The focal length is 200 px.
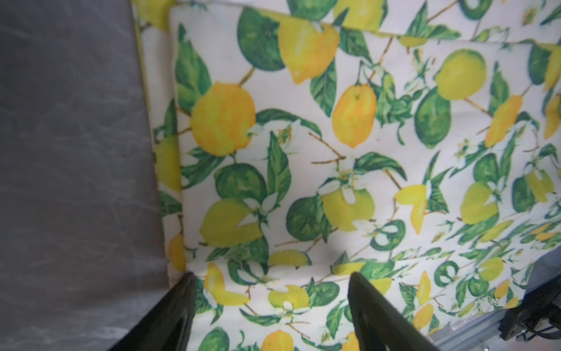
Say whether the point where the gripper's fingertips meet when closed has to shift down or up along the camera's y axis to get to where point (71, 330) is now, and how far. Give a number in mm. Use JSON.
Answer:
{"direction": "down", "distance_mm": 17}

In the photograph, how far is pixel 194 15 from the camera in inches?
2.38

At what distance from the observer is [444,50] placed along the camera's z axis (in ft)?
0.272

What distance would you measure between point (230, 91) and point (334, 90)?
40 mm

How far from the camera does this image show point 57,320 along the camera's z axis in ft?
0.283

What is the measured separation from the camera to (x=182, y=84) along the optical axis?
0.066m

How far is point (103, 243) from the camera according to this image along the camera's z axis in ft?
0.262

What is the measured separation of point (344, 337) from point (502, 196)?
0.134 meters

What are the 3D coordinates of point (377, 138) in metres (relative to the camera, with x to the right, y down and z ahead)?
(0.047, -0.014, 0.089)

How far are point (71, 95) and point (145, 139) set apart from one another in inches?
0.88

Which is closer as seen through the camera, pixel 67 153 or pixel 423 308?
pixel 67 153

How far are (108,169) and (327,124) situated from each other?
0.084m

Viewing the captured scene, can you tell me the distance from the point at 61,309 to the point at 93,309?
0.011 metres

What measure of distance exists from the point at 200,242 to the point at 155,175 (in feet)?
0.108

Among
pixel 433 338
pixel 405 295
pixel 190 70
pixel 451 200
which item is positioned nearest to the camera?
pixel 190 70

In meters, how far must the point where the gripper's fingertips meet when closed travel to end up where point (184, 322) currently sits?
0.039

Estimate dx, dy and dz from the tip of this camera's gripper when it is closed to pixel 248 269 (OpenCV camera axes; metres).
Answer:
(-0.012, -0.005, 0.004)

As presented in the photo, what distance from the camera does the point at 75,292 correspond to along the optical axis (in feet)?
0.275

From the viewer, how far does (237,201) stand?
85 millimetres

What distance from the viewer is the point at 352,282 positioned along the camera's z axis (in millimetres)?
94

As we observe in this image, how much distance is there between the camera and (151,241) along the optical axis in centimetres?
8.5

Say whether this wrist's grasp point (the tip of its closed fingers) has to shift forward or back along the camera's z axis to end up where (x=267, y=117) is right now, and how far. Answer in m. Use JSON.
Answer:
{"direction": "back", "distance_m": 0.019}

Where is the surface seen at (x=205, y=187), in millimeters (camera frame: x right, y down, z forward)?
(-28, 6, 80)

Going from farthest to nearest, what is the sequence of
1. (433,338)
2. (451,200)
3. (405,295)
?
(433,338), (405,295), (451,200)

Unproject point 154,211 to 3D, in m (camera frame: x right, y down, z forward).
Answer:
(-0.049, 0.015, 0.081)

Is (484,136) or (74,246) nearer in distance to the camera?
(74,246)

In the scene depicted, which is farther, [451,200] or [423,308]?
[423,308]
